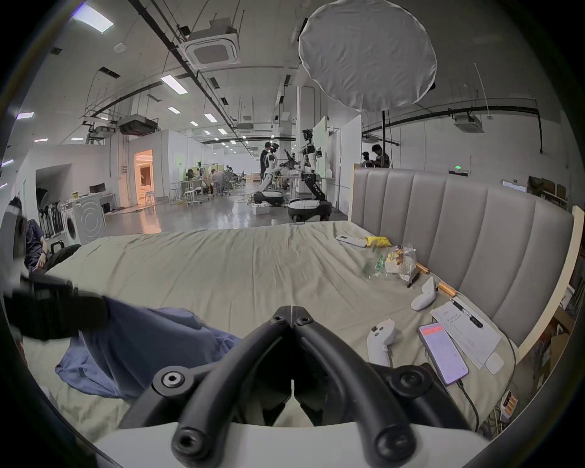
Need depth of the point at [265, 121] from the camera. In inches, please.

260.8 inches

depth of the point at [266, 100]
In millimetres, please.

5952 millimetres

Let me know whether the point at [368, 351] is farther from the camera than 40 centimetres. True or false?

false

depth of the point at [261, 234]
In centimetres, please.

87.7 centimetres

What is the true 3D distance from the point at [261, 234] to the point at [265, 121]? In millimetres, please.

7732 millimetres

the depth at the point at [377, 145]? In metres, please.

3.483 metres

